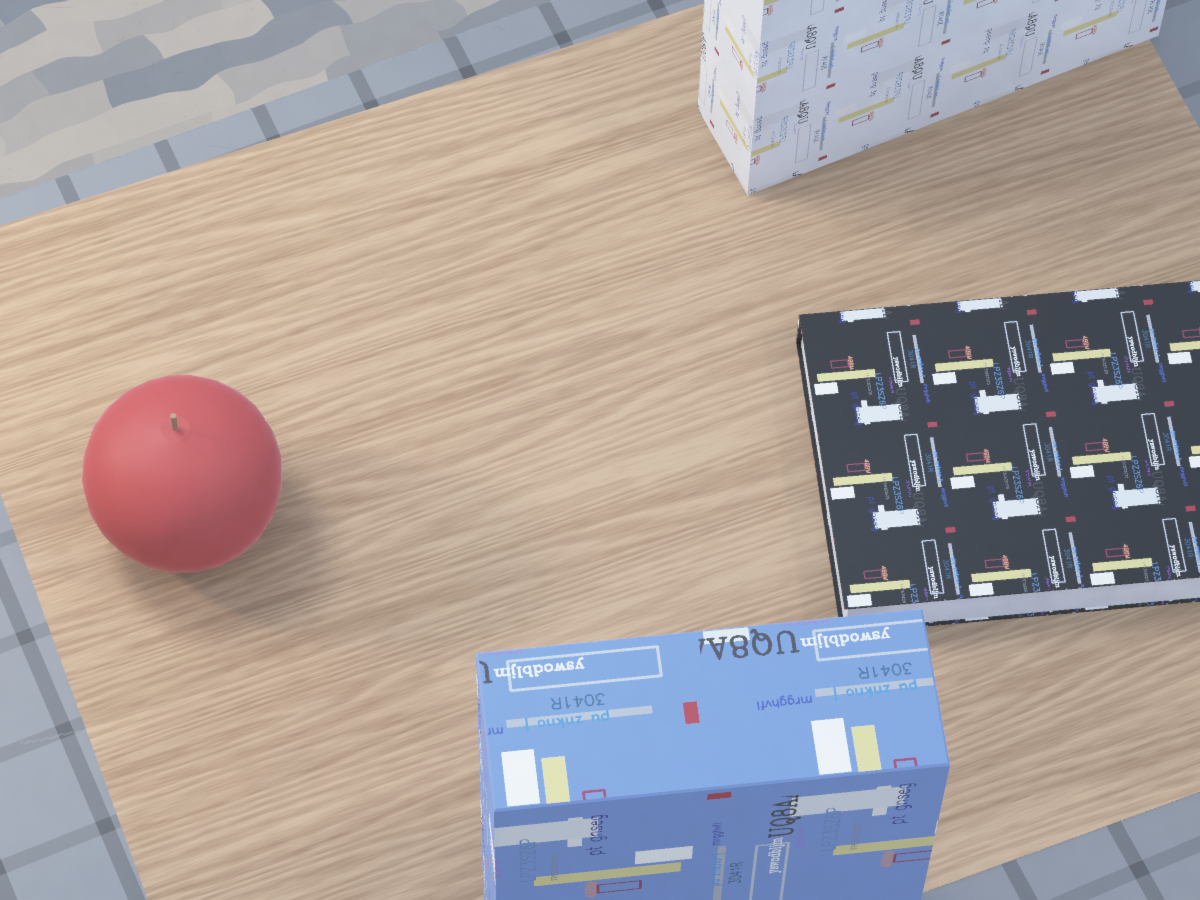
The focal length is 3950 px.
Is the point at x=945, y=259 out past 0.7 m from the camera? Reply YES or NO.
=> YES
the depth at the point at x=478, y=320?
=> Somewhere near 1.73 m.
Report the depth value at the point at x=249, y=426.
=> Looks like 1.62 m.
